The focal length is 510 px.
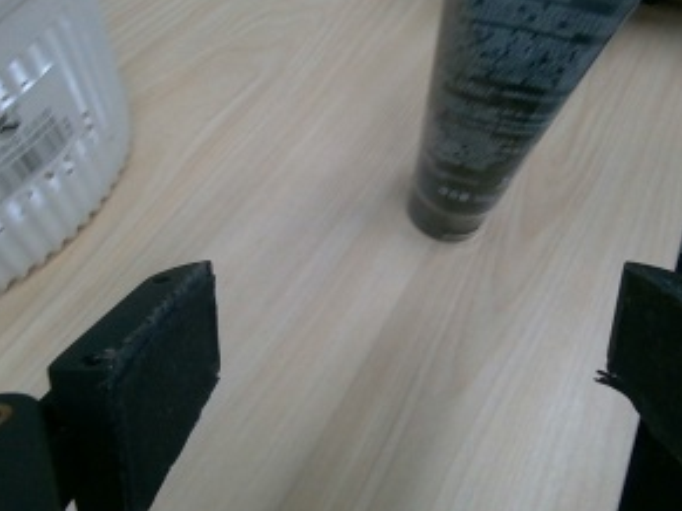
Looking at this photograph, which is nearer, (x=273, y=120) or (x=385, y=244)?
(x=385, y=244)

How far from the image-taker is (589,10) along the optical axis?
0.430 ft

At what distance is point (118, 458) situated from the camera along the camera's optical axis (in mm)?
65

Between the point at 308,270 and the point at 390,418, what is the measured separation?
6.9 centimetres

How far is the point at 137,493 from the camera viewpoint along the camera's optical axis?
0.068 meters

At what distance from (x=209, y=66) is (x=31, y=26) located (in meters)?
0.132

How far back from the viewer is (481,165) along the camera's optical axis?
0.602 ft

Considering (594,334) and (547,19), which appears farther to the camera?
(594,334)

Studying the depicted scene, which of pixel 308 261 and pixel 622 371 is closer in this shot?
pixel 622 371

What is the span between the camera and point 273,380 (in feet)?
0.633

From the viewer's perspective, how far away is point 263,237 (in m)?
0.224

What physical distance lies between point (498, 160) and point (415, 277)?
63 millimetres

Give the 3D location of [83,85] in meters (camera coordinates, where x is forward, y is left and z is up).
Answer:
(0.182, 0.090, 0.059)

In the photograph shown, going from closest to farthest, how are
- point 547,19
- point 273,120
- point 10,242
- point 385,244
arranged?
point 547,19, point 10,242, point 385,244, point 273,120

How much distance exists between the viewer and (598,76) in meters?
0.300

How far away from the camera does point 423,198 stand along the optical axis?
213 millimetres

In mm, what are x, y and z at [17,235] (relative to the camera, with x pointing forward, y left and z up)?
(183, 113, 7)

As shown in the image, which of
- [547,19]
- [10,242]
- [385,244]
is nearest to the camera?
[547,19]

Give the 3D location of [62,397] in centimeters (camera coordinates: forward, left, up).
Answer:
(6.4, 3.4, -1.7)

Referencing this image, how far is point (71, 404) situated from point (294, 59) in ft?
0.831

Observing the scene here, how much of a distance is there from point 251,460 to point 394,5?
0.274m

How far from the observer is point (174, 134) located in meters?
0.250

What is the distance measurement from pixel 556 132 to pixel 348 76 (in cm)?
11.9
